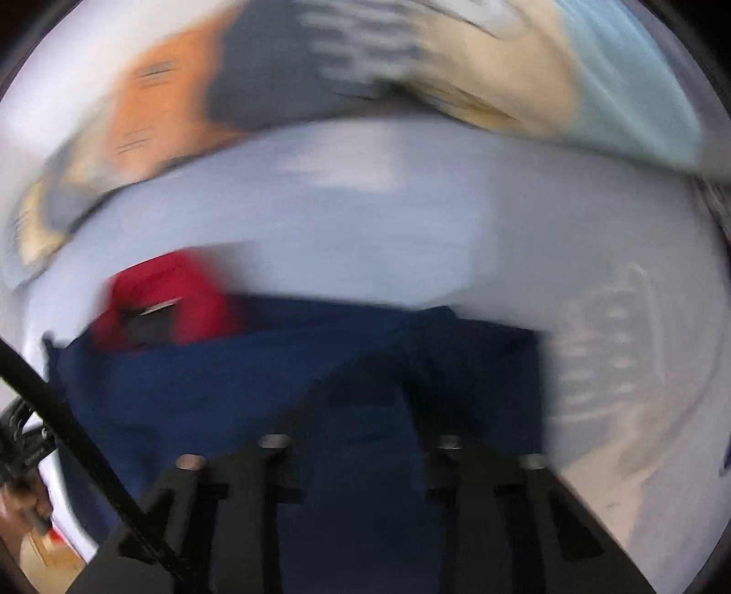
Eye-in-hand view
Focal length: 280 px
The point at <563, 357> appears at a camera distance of 4.3 in.
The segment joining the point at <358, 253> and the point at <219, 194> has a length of 5.1 in.
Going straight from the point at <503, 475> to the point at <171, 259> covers 8.0 in.
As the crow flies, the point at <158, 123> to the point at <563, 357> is 12.7 in.
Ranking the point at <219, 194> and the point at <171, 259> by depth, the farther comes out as the point at <219, 194>.
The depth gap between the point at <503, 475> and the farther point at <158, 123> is 3.4 in.
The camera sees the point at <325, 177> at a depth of 6.5 in.
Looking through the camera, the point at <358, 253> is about 5.8 in away.
